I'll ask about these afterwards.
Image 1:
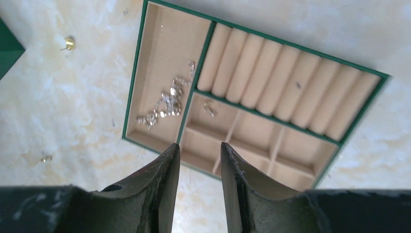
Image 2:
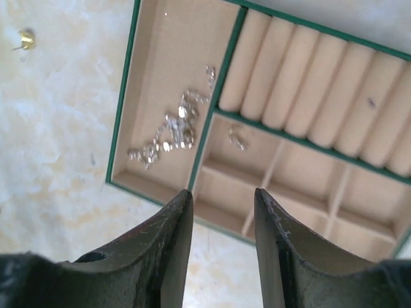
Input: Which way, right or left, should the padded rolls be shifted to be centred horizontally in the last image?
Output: Left
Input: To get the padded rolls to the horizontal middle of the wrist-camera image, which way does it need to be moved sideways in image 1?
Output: Left
